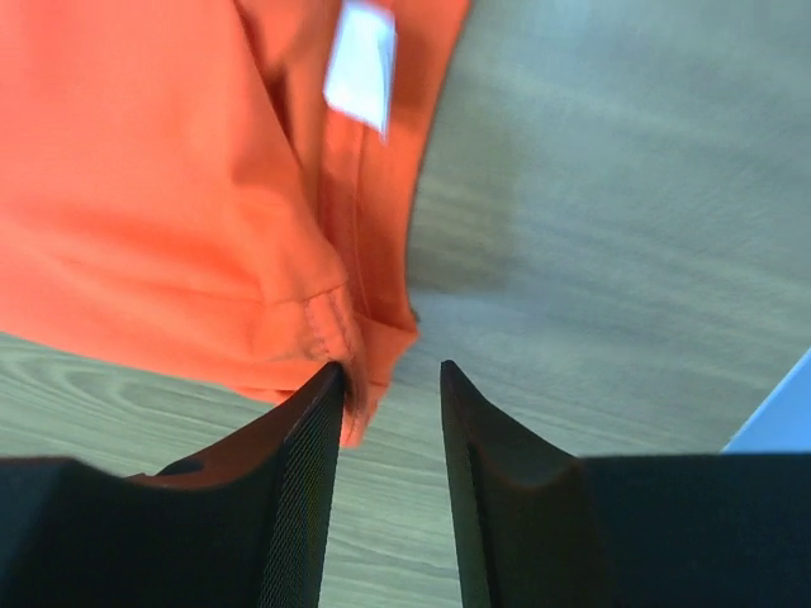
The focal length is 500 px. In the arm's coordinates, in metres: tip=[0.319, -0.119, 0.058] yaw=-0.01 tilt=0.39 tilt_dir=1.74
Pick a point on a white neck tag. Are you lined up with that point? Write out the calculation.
White neck tag: pixel (361, 62)
Where the gripper would land: (400, 314)
Error right in the image: about -0.008 m
Error up in the image: about 0.083 m
Image right, in the arm's axes = (cos(yaw), sin(yaw)) = (cos(-0.01), sin(-0.01)) = (1.000, -0.010)
Image up, in the arm's axes = (-sin(yaw), cos(yaw)) = (0.010, 1.000)
Move = error right * image right + error up * image up = -0.008 * (1.000, -0.010) + 0.083 * (0.010, 1.000) = (-0.007, 0.083) m
Goal = tip + move = (0.319, -0.119) + (-0.007, 0.083) = (0.312, -0.036) m
Length of the move = sqrt((-0.007)^2 + 0.083^2) = 0.083 m
Lined up (within 0.02 m)? 0.083 >= 0.02, so no
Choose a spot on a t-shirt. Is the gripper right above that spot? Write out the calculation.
T-shirt: pixel (164, 190)
Where the gripper would land: (400, 314)
Error right in the image: about -0.077 m
Error up in the image: about 0.045 m
Image right, in the arm's axes = (cos(yaw), sin(yaw)) = (cos(-0.01), sin(-0.01)) = (1.000, -0.010)
Image up, in the arm's axes = (-sin(yaw), cos(yaw)) = (0.010, 1.000)
Move = error right * image right + error up * image up = -0.077 * (1.000, -0.010) + 0.045 * (0.010, 1.000) = (-0.077, 0.046) m
Goal = tip + move = (0.319, -0.119) + (-0.077, 0.046) = (0.242, -0.073) m
Length of the move = sqrt((-0.077)^2 + 0.046^2) = 0.090 m
Lined up (within 0.02 m)? 0.090 >= 0.02, so no
